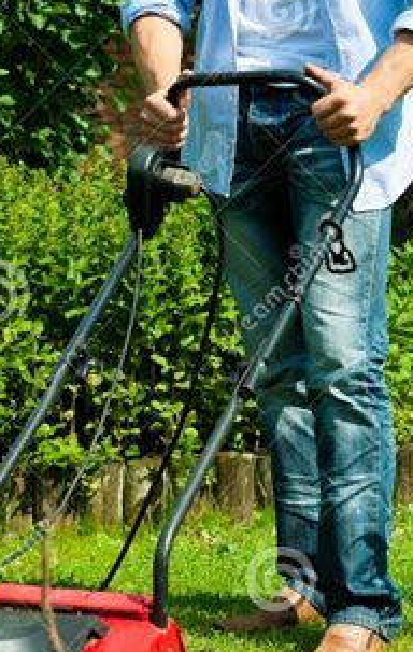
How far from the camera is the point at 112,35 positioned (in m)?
7.55

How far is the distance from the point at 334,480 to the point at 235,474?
1.83 metres

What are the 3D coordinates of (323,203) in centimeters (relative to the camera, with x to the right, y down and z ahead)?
(24, -25, 391)

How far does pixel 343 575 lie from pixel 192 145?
3.08 ft

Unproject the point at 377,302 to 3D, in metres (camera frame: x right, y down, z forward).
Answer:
(0.35, -0.05, 4.02)

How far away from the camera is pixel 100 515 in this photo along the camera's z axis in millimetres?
5758

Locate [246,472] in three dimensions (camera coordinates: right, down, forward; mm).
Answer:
(118, 436, 5858)

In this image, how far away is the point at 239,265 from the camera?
4109 mm

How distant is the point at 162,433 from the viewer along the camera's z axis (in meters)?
5.93

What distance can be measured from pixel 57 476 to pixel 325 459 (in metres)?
1.81

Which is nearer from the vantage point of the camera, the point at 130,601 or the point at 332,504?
the point at 130,601

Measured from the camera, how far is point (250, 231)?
4046 mm

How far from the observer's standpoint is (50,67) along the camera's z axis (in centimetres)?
731

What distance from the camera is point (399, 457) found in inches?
234

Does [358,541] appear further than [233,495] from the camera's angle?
No

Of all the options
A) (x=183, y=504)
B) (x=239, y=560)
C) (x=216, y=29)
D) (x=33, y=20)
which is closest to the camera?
(x=183, y=504)

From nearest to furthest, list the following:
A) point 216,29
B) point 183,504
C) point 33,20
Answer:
point 183,504
point 216,29
point 33,20

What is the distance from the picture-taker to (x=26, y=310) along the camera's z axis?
18.7 ft

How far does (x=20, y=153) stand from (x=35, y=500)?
6.44ft

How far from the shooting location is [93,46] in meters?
7.37

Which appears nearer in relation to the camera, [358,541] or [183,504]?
[183,504]

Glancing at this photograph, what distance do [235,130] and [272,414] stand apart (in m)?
0.73

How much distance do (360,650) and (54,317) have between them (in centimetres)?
210
